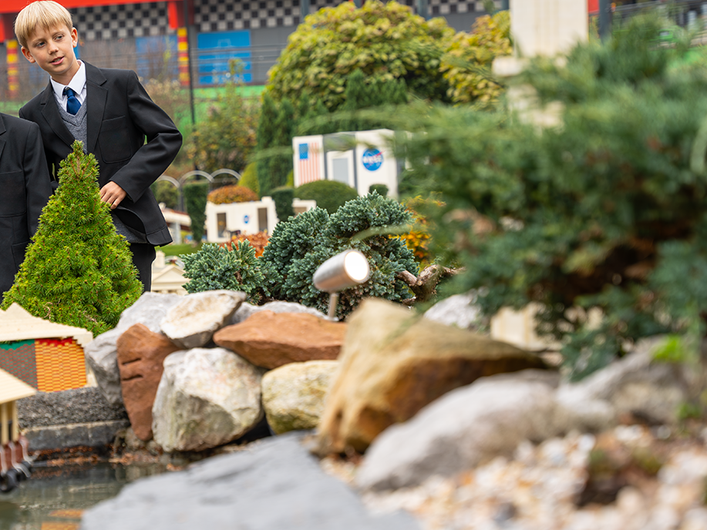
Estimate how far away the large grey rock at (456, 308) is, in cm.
363.1
